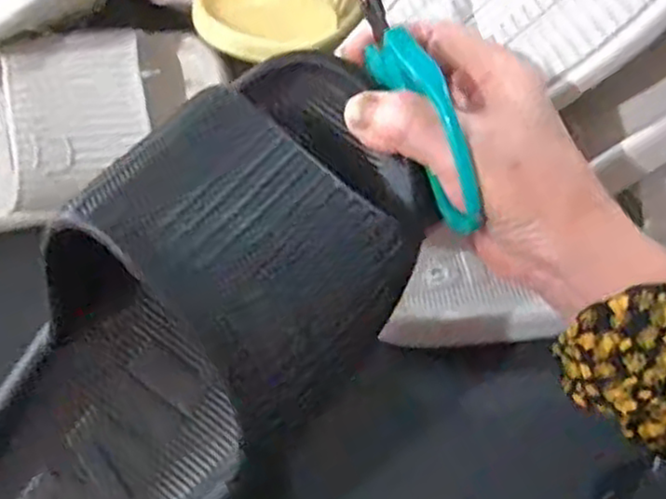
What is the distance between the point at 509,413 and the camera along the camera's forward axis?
13.90 inches

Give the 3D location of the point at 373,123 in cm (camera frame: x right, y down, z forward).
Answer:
(1.6, -4.9, 28.5)

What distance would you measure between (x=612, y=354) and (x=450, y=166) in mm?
94

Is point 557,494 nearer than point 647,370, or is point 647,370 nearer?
point 647,370

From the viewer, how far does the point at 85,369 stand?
0.28 metres

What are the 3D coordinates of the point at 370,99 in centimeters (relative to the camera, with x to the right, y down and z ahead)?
(1.5, -6.0, 29.2)

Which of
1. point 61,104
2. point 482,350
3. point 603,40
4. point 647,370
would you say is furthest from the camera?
point 61,104

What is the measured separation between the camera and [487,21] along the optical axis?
35.4 centimetres

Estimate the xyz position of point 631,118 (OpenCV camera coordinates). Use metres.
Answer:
(0.145, -0.064, 0.354)

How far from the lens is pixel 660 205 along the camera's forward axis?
35.1 centimetres

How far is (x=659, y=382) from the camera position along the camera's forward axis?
27.2 centimetres

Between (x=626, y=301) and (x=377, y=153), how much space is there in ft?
0.36

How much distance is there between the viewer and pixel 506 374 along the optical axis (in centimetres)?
35.8

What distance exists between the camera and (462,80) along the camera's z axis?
30.0cm

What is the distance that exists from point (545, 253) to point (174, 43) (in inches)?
11.81

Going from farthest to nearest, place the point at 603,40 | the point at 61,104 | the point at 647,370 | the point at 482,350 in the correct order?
the point at 61,104 > the point at 482,350 > the point at 603,40 > the point at 647,370

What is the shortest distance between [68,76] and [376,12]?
22.2 cm

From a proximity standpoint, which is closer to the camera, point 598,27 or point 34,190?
point 598,27

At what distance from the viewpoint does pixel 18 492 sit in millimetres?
274

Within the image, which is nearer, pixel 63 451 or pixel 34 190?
pixel 63 451

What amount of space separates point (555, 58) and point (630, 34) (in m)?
0.03

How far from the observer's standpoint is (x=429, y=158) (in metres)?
0.28

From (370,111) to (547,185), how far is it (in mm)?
74
